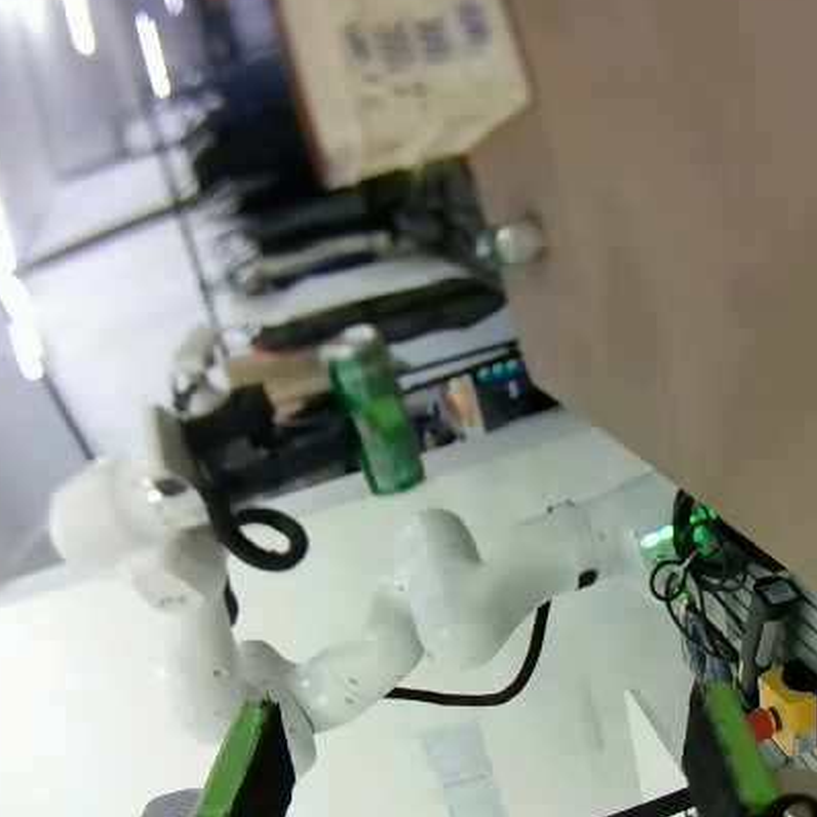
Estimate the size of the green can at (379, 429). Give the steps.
Actual span: about 13.4 cm
Endpoints: (347, 331), (400, 490)
Apparent span = sqrt((400 - 347)^2 + (490 - 331)^2) = 168 px
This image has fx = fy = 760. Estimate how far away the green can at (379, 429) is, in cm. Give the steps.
Distance = focal length * actual span / apparent span = 760 * 13.4 / 168 = 60.6 cm
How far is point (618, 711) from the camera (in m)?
1.737
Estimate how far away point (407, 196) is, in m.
1.512
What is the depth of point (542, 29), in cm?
55.3
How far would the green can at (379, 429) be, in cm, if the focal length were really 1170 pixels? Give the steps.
Distance = focal length * actual span / apparent span = 1170 * 13.4 / 168 = 93.3 cm
